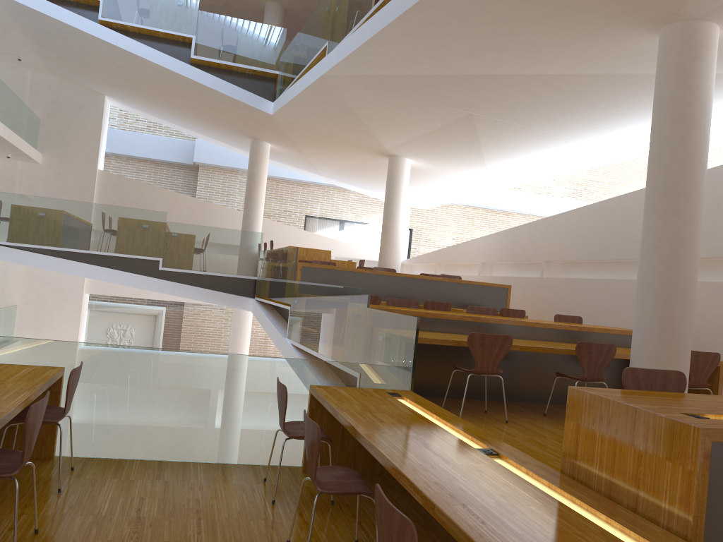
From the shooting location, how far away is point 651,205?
4.93 meters

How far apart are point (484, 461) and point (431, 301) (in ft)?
17.5

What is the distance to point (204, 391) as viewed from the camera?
14.3ft

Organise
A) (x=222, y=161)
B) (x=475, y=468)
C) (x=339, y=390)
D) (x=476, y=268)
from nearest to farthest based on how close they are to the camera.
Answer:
(x=475, y=468)
(x=339, y=390)
(x=476, y=268)
(x=222, y=161)

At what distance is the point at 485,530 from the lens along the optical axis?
1.99m

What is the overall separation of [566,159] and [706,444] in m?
8.24

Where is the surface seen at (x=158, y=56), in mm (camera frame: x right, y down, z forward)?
(-3349, -3536, 10332)

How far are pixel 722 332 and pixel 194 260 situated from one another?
25.3ft

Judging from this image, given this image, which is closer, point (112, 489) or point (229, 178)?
point (112, 489)

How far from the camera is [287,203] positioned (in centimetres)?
1562

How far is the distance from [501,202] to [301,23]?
21.1 feet

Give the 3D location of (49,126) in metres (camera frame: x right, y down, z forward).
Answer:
(-6.89, -3.19, 13.84)

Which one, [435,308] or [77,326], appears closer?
[435,308]

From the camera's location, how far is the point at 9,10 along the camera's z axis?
10344mm

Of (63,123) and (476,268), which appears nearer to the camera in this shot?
(476,268)

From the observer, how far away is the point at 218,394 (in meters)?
4.38

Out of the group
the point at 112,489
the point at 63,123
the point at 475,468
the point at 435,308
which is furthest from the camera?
the point at 63,123

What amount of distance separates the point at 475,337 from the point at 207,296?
6.66 m

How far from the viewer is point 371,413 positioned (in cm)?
363

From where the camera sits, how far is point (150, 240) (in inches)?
405

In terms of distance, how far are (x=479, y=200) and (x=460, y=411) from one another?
8.28 meters

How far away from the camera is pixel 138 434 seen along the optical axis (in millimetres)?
4274

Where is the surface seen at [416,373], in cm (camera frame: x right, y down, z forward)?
(51, 95, 577)
